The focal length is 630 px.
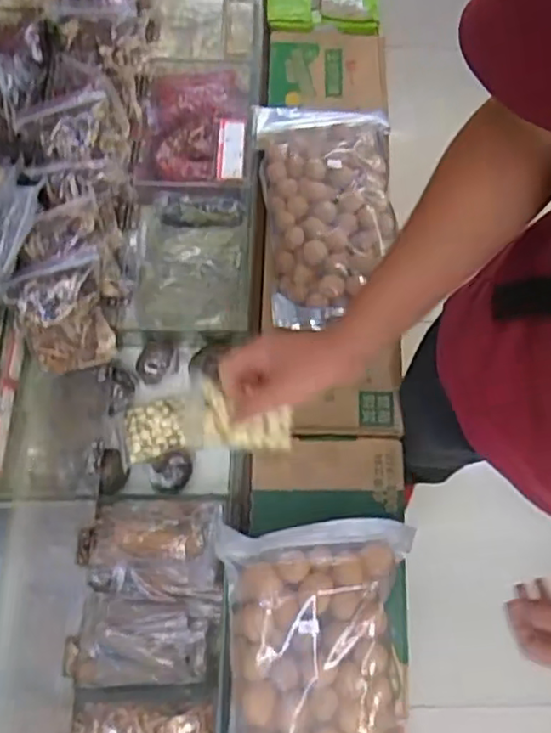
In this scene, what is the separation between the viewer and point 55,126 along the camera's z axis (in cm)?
75.4

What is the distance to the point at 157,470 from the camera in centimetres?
84.2

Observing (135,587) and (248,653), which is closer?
(248,653)

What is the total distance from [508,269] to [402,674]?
51.7 cm

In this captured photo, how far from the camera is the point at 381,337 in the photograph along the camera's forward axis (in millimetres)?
543

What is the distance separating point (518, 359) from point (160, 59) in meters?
0.698

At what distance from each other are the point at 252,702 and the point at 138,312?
45.6cm

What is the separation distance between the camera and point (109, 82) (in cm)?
77.3

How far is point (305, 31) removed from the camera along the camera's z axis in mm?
961

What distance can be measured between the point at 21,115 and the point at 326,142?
0.411 metres

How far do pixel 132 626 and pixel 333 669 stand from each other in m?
0.236

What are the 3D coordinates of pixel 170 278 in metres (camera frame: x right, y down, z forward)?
(-0.136, -0.121, 0.833)

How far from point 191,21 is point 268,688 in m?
0.934

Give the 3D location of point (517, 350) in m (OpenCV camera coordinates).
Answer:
(0.196, -0.015, 0.499)

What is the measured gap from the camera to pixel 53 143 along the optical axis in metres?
0.759

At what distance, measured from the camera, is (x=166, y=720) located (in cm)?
77.4

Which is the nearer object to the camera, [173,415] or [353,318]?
[353,318]

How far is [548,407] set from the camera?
0.471 m

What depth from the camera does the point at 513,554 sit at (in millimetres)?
1398

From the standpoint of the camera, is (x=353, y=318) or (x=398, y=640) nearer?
(x=353, y=318)

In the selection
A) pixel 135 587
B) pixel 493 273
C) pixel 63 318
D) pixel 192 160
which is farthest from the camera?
pixel 192 160

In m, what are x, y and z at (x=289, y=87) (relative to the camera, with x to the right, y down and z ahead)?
(0.022, -0.439, 0.935)

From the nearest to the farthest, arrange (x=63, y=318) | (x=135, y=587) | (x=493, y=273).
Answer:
(x=493, y=273) → (x=63, y=318) → (x=135, y=587)
